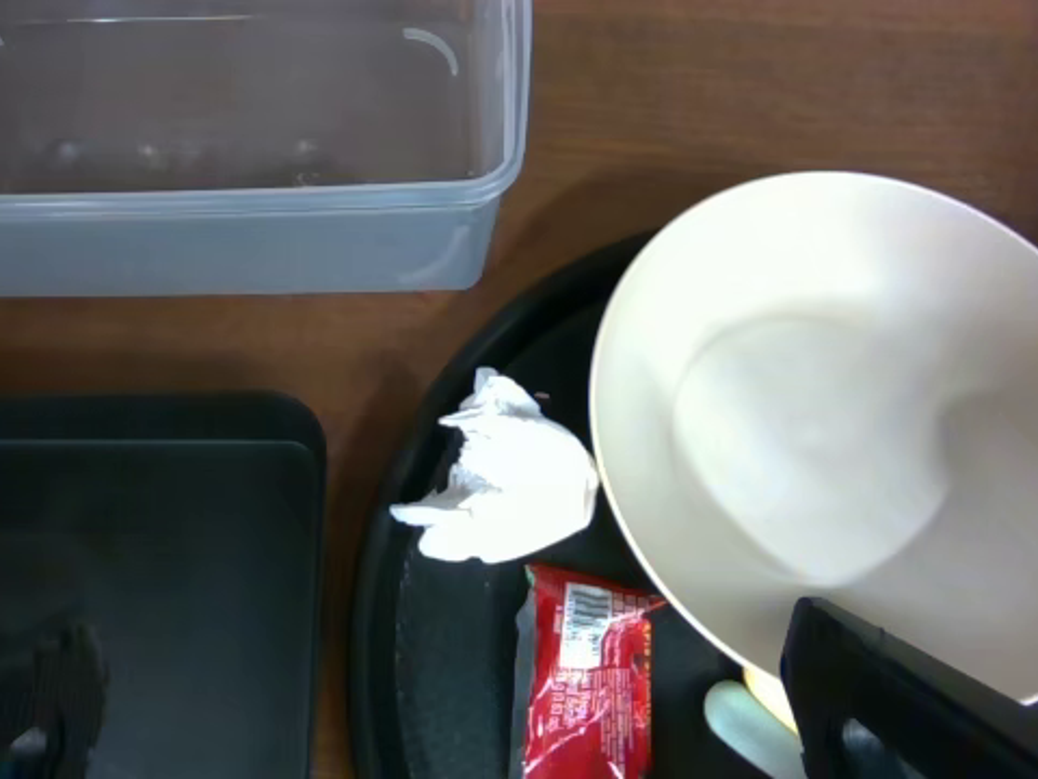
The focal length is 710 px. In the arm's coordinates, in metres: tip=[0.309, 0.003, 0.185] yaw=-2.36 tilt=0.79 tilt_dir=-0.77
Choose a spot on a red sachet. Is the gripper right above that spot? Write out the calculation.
Red sachet: pixel (584, 626)
Where the gripper would land: (456, 639)
Gap right in the picture ≈ 0.048 m
Gap up in the picture ≈ 0.004 m
Picture right, in the arm's axes = (cos(yaw), sin(yaw)) = (cos(-2.36), sin(-2.36)) = (-0.710, -0.704)
Picture up, in the arm's axes = (-sin(yaw), cos(yaw)) = (0.704, -0.710)
Move = gap right × picture right + gap up × picture up = 0.048 × (-0.710, -0.704) + 0.004 × (0.704, -0.710) = (-0.031, -0.037) m
Goal = tip + move = (0.309, 0.003) + (-0.031, -0.037) = (0.278, -0.034) m
Length of the move = √((-0.031)² + (-0.037)²) = 0.048 m
Lined up (within 0.02 m)? 0.048 ≥ 0.02, so no
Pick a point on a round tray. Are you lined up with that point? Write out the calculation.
Round tray: pixel (435, 606)
Where the gripper would land: (456, 639)
Gap right in the picture ≈ -0.008 m
Gap up in the picture ≈ 0.012 m
Picture right, in the arm's axes = (cos(yaw), sin(yaw)) = (cos(-2.36), sin(-2.36)) = (-0.710, -0.704)
Picture up, in the arm's axes = (-sin(yaw), cos(yaw)) = (0.704, -0.710)
Move = gap right × picture right + gap up × picture up = -0.008 × (-0.710, -0.704) + 0.012 × (0.704, -0.710) = (0.014, -0.003) m
Goal = tip + move = (0.309, 0.003) + (0.014, -0.003) = (0.323, 0.000) m
Length of the move = √(0.014² + (-0.003)²) = 0.014 m
Lined up (within 0.02 m)? 0.014 < 0.02, so yes
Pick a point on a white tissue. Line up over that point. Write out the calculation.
White tissue: pixel (517, 500)
Where the gripper would land: (456, 639)
Gap right in the picture ≈ 0.022 m
Gap up in the picture ≈ 0.048 m
Picture right, in the arm's axes = (cos(yaw), sin(yaw)) = (cos(-2.36), sin(-2.36)) = (-0.710, -0.704)
Picture up, in the arm's axes = (-sin(yaw), cos(yaw)) = (0.704, -0.710)
Move = gap right × picture right + gap up × picture up = 0.022 × (-0.710, -0.704) + 0.048 × (0.704, -0.710) = (0.018, -0.050) m
Goal = tip + move = (0.309, 0.003) + (0.018, -0.050) = (0.327, -0.047) m
Length of the move = √(0.018² + (-0.050)²) = 0.053 m
Already lined up (within 0.02 m)? 0.053 ≥ 0.02, so no
